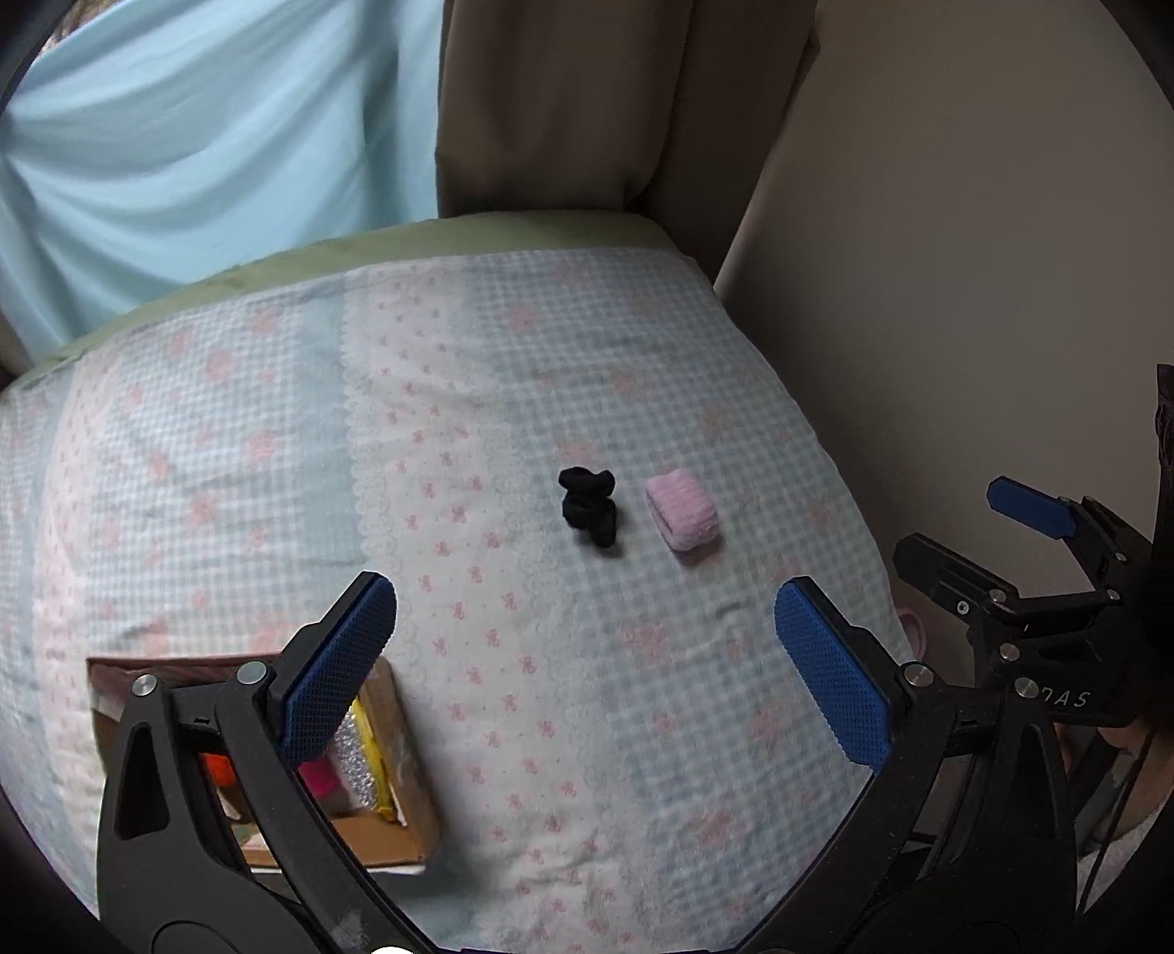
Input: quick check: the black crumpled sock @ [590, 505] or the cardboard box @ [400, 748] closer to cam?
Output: the cardboard box
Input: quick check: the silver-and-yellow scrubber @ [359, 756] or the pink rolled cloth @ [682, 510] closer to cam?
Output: the silver-and-yellow scrubber
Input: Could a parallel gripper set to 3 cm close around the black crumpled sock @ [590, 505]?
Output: nope
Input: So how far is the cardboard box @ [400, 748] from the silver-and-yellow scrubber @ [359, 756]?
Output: 4 cm
